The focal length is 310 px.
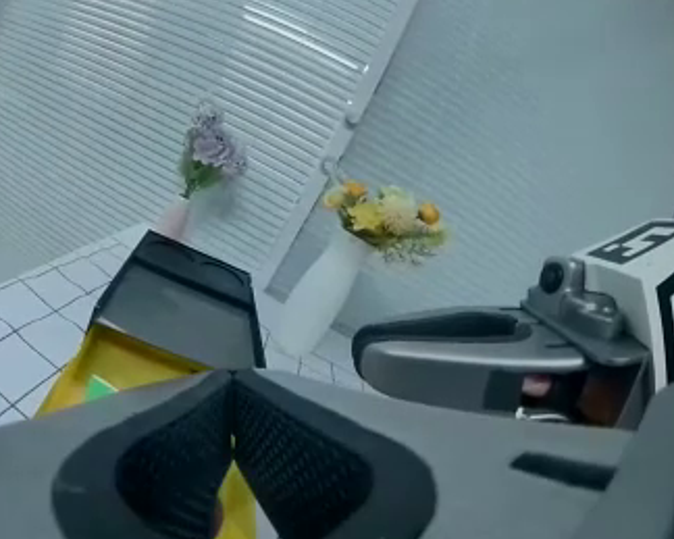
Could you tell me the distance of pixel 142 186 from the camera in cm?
62.9

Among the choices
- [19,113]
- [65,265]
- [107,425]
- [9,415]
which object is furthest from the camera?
[19,113]

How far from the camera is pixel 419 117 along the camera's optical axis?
2.193ft

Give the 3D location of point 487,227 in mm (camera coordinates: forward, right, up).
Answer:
(774, 365, 91)

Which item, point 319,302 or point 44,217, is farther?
point 44,217

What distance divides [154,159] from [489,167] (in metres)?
0.789

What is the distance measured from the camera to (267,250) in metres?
0.726

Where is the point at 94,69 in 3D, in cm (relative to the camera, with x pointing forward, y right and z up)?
(50.9, -56.2, 49.0)

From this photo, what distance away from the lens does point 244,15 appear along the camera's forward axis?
1.769 ft

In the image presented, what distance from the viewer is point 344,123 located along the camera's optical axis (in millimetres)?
638

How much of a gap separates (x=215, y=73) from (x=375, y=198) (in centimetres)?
44.9

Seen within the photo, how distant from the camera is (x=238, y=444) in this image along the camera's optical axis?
0.103 m

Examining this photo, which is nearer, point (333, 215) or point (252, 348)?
point (252, 348)

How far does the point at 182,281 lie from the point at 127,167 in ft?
1.391

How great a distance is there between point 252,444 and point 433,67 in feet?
2.543

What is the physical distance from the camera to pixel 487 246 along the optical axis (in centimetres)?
78.9

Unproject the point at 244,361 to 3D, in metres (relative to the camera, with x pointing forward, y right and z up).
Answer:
(0.375, -0.108, -0.116)

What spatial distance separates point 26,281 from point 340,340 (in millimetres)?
621

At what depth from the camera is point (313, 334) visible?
0.575m

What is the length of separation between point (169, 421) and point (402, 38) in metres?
0.786

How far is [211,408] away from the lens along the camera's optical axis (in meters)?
0.091

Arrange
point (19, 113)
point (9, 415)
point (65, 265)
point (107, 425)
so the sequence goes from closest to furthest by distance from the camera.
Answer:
point (107, 425)
point (9, 415)
point (65, 265)
point (19, 113)

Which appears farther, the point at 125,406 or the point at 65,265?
the point at 65,265
